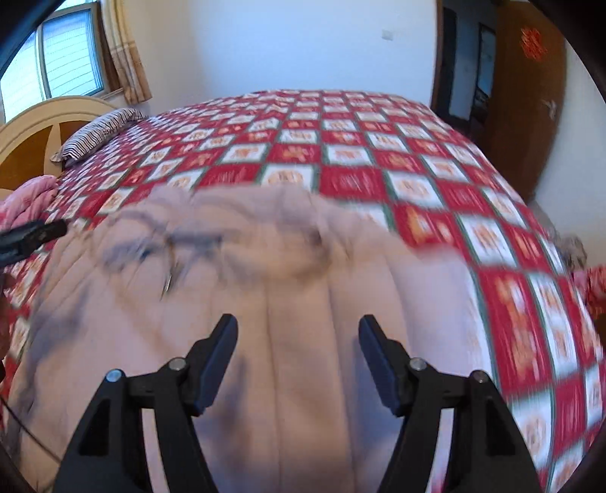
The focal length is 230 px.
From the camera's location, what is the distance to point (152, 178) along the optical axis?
0.41 meters

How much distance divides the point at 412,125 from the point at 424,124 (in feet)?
0.20

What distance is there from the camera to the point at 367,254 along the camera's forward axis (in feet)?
0.64

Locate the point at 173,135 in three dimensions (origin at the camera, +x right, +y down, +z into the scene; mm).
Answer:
(-395, -397, 598)

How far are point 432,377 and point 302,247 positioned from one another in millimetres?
153

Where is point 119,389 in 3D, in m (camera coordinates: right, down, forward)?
(-0.062, 0.046, 0.054)

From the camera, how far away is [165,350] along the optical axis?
15.0 cm

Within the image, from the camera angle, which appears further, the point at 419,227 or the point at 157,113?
the point at 157,113

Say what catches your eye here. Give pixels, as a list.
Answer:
- striped pillow [99, 133]
- cream headboard [38, 121]

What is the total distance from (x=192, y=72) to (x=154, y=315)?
2.19 m

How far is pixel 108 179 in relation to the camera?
453 millimetres

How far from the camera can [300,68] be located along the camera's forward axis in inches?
55.89

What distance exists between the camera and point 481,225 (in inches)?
9.84

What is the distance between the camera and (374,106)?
645mm

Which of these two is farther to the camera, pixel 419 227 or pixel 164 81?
pixel 164 81

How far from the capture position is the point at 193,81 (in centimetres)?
144.9

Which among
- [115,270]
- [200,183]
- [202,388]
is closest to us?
[202,388]

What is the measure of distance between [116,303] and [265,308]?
0.16m
